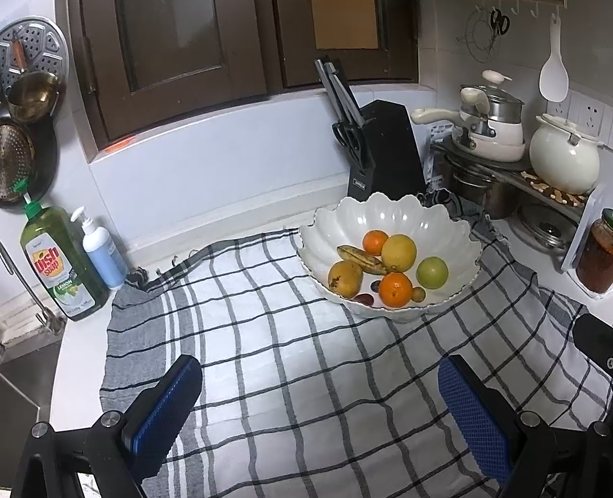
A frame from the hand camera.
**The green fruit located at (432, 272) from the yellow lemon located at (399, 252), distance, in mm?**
60 millimeters

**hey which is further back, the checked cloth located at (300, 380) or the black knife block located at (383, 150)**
The black knife block

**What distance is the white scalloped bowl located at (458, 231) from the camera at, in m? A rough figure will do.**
0.45 meters

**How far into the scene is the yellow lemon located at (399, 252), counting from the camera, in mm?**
431 millimeters

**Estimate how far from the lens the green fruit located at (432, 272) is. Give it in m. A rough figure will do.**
0.40 meters

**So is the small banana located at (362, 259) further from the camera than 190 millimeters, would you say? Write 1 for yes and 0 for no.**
1

